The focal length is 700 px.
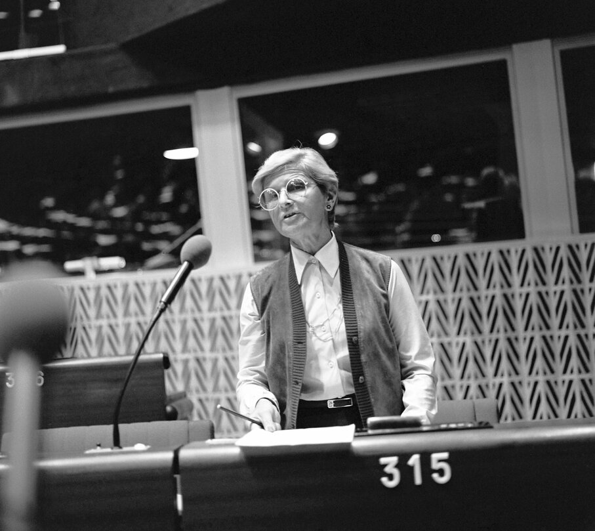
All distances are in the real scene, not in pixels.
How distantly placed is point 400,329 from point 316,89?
2.92 m

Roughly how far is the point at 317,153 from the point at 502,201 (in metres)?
2.45

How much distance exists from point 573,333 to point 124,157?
3.24 meters

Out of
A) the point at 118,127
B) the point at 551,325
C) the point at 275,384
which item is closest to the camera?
the point at 275,384

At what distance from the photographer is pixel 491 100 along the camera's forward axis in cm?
454

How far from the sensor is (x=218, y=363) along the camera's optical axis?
4.59 m

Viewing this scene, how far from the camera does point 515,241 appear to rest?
14.3ft

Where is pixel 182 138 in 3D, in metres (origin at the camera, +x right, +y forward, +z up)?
(-0.81, 4.95, 0.90)

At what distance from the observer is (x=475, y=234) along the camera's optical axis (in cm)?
447

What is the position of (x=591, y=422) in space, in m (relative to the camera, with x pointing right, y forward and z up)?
(0.56, 1.33, -0.30)

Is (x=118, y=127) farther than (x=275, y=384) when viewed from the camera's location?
Yes

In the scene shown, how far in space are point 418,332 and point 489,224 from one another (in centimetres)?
250

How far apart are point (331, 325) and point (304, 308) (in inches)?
3.9

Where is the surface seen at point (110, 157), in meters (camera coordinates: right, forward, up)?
(-1.34, 5.06, 0.78)

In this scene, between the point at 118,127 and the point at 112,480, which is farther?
the point at 118,127

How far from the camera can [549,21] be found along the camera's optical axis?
14.0 ft

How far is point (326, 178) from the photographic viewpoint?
2.33 meters

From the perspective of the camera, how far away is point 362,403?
6.77 feet

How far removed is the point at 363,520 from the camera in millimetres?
1266

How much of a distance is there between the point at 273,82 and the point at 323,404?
3163mm

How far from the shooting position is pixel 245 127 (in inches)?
191

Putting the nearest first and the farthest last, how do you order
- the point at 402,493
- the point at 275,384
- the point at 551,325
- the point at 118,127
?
the point at 402,493
the point at 275,384
the point at 551,325
the point at 118,127

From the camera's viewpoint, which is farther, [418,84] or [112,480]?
[418,84]
